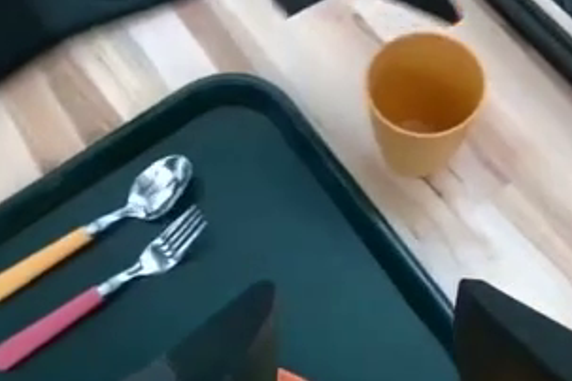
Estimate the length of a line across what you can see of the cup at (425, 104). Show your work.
Physical size ≈ 8.2 cm
Edge pixels: (370, 104), (480, 104)
Apparent size = 480 - 370 = 110 px
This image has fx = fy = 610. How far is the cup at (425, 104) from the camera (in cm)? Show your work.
Depth = focal length × physical size / apparent size = 610 × 8.2 / 110 = 45.5 cm
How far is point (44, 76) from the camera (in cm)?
57.0
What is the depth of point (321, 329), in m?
0.465
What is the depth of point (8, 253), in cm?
50.7
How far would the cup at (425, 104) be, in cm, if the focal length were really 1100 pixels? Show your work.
Depth = focal length × physical size / apparent size = 1100 × 8.2 / 110 = 82.0 cm
